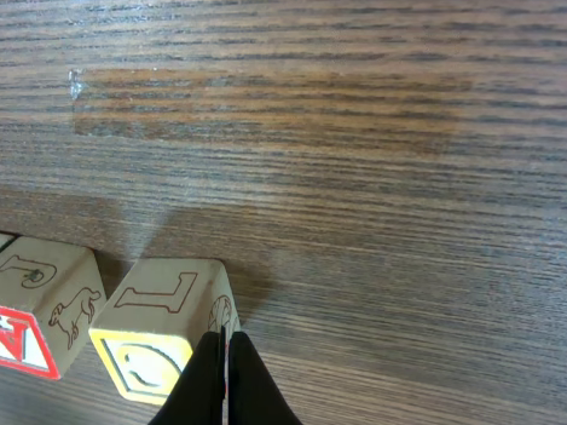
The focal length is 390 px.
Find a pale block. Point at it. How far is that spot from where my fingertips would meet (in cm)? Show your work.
Where the fingertips would meet: at (225, 350), depth ~ 9.5 cm
Pale block: at (172, 303), depth ~ 10.2 cm
Ahead = object depth - fingertip depth = 10.2 - 9.5 = 0.7 cm
Right of the fingertips ~ -1.4 cm
Down from the fingertips ~ -1.0 cm
Distance = sqrt(ahead**2 + right**2 + down**2) = sqrt(0.7**2 + (-1.4)**2 + (-1.0)**2) = 1.9 cm
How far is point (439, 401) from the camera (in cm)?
12.1
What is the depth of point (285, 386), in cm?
13.8
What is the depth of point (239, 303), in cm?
12.3
